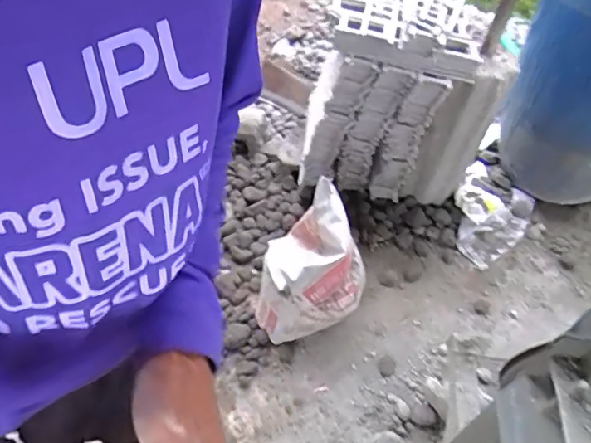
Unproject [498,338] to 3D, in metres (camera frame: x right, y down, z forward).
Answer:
(0.607, 0.349, 1.489)

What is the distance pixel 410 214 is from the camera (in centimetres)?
179.8

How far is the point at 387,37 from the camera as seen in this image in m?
1.295

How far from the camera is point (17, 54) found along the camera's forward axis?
0.628 ft

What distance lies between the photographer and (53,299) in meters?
0.280

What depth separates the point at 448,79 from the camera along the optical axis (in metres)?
1.323

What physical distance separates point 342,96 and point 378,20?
0.725ft

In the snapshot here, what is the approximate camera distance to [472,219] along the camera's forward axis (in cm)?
178.3

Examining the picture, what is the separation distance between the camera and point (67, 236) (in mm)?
252

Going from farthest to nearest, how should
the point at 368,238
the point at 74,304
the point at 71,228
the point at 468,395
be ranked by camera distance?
the point at 368,238
the point at 468,395
the point at 74,304
the point at 71,228

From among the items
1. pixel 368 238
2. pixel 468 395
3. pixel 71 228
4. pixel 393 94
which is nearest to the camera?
pixel 71 228

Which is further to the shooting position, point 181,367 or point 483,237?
point 483,237

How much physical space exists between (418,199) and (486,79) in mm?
536

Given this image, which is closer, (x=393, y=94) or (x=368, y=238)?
(x=393, y=94)

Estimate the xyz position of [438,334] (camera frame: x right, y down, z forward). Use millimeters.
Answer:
(440, 348, 1529)

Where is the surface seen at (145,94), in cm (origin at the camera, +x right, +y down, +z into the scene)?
(-7.4, -6.3, 24.6)

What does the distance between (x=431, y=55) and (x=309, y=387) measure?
37.20 inches

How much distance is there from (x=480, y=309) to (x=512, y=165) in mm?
648

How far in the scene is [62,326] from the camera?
11.98 inches

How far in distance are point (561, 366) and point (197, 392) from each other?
0.622 metres

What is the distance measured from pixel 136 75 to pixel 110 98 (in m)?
0.017

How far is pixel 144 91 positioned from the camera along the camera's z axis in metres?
0.245

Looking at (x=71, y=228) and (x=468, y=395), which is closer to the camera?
(x=71, y=228)
